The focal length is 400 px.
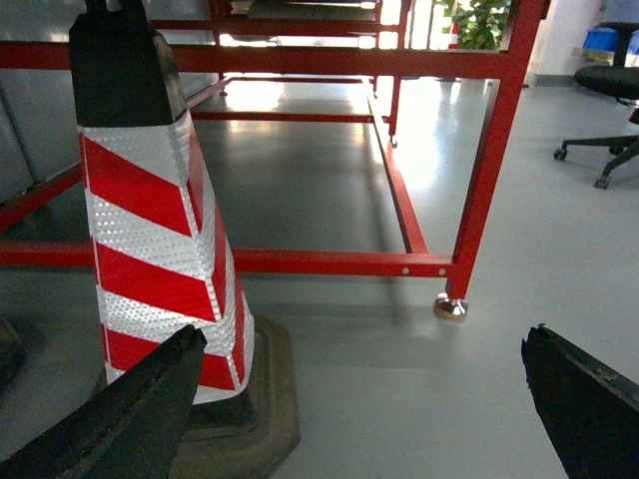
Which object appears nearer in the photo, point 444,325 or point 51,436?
point 51,436

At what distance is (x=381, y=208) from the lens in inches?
57.50

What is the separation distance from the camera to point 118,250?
49.9cm

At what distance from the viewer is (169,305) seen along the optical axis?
1.767ft

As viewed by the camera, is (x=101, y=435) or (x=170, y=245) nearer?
(x=101, y=435)

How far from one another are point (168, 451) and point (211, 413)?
607mm

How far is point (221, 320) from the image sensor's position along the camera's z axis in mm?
568

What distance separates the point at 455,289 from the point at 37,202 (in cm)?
119.3

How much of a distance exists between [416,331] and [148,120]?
698 millimetres

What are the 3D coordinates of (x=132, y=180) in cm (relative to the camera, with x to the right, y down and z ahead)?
(-22.8, -8.0, 46.6)

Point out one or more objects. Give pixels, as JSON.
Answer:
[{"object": "office chair", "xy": [615, 94]}]

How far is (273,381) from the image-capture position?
73.9 centimetres

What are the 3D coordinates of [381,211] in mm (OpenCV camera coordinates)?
(197, -132, 1435)

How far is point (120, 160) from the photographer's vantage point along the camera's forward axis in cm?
45.6

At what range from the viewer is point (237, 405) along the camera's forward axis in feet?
2.09

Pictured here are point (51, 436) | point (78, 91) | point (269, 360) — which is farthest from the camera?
point (269, 360)

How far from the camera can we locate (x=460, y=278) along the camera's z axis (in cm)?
90.7

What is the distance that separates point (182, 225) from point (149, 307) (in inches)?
5.12
